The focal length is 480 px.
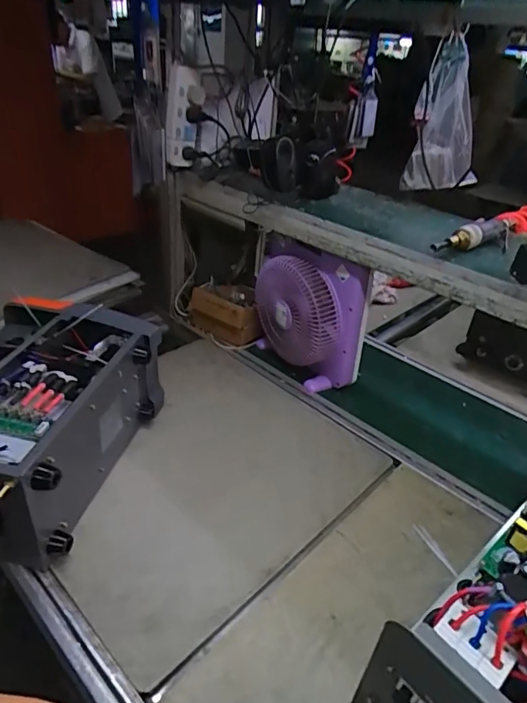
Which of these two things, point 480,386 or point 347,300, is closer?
point 347,300

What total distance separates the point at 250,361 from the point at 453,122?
2.414ft

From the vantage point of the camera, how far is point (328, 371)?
44.90 inches

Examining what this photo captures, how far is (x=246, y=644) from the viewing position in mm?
639

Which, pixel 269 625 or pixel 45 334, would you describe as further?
pixel 45 334

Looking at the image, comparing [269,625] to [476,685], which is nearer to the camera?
[476,685]

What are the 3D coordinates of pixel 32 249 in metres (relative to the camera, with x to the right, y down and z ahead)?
(-0.614, -0.271, 1.276)

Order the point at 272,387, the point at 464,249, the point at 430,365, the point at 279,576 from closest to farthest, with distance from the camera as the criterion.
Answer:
the point at 279,576, the point at 464,249, the point at 272,387, the point at 430,365

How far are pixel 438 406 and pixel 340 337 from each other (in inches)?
13.50

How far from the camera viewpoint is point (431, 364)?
1.275 metres

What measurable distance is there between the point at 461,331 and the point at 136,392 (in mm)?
954

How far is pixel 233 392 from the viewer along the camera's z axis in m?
1.107

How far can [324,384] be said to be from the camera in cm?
114.8

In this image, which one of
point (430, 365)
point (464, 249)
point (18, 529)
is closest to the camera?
point (18, 529)

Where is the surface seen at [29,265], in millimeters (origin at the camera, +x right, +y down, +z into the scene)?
(-623, -229, 1279)

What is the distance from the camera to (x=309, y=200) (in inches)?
43.28

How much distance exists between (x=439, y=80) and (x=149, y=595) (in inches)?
45.74

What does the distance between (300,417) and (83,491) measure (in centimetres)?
48.4

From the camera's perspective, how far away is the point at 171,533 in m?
0.775

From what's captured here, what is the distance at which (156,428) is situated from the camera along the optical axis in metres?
0.969

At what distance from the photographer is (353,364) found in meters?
1.117

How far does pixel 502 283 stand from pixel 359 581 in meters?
0.519

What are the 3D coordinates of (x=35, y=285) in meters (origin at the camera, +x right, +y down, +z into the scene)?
(-0.608, -0.175, 1.278)
